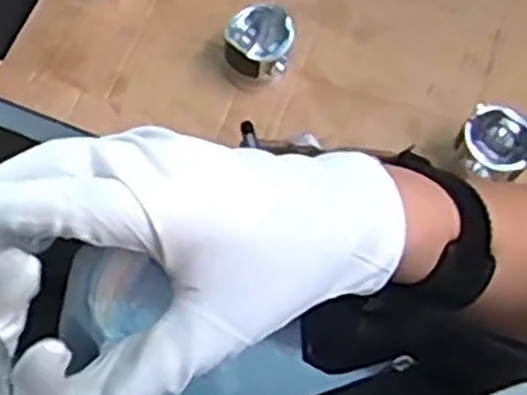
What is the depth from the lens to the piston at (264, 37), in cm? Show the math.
Opposite edges: (260, 2), (260, 81)
Actual size across the line of sight ~ 9.7 cm
Size in the image = 81 - 2 = 79 px
Focal length ~ 830 px
Depth = focal length * actual size / size in the image = 830 * 9.7 / 79 = 101.9 cm
